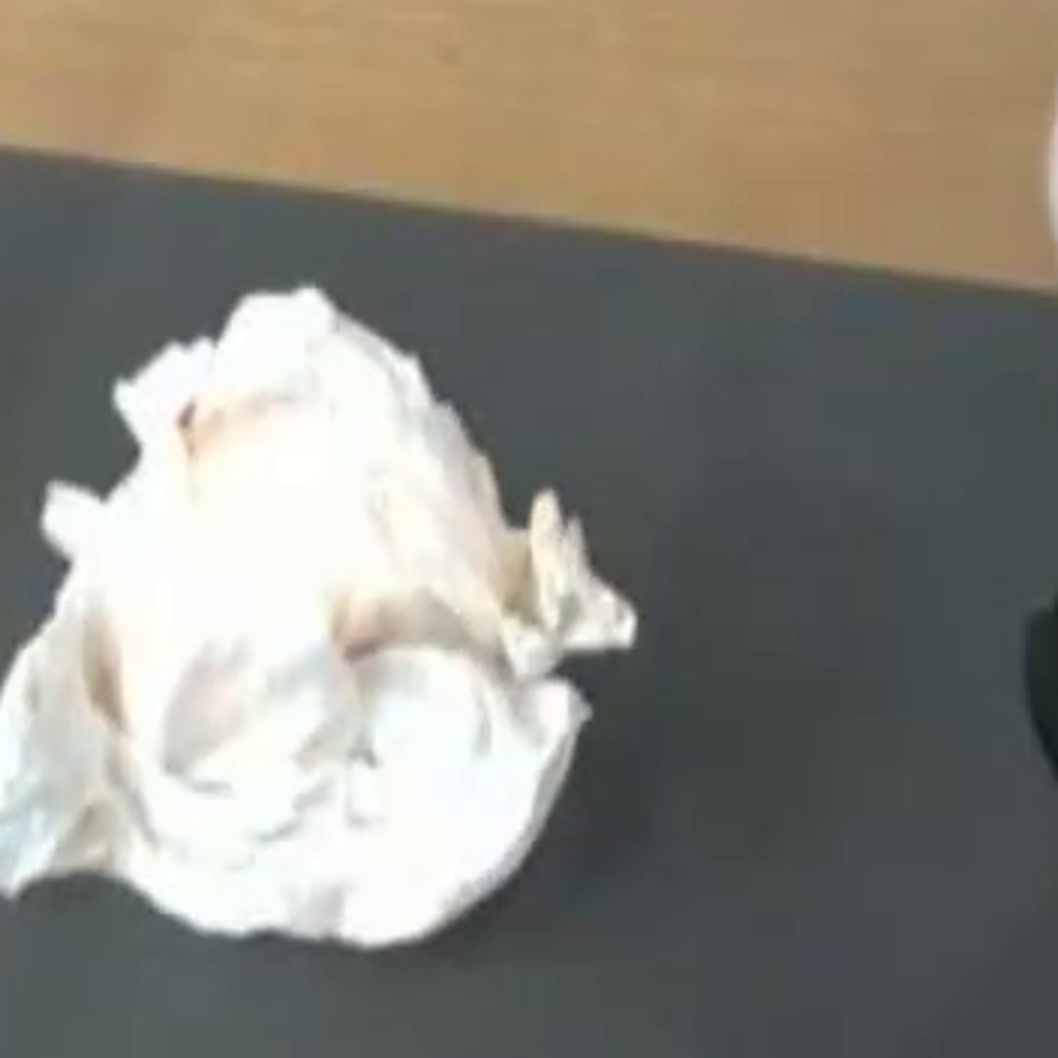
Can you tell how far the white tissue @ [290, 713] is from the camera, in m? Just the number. 0.245
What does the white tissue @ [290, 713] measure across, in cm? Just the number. 10.6
